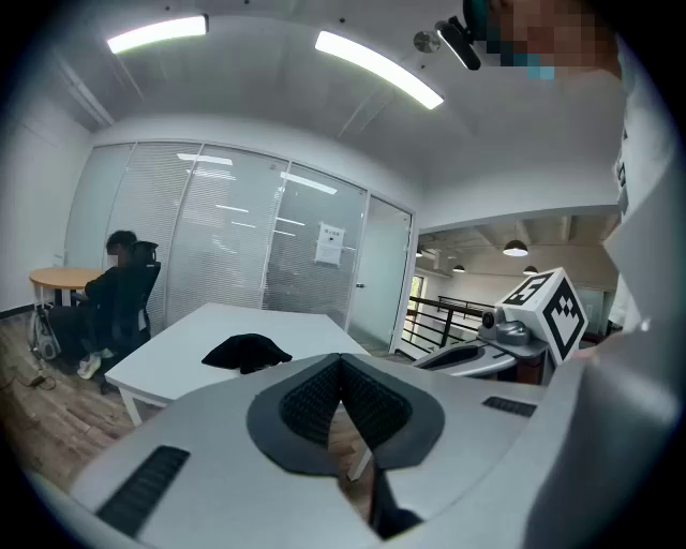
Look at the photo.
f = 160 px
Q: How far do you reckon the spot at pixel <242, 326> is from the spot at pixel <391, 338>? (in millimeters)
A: Best guess: 2252 millimeters.
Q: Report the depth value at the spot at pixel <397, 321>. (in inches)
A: That's 94.1 inches.
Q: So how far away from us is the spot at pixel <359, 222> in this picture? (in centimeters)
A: The camera is 203.2 centimeters from the spot at pixel <359, 222>.
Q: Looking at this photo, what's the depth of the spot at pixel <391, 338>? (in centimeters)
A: About 240.4 centimeters.
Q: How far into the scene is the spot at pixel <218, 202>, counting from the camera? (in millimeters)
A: 1375 millimeters or so.
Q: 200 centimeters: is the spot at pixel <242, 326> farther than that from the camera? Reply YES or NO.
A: NO
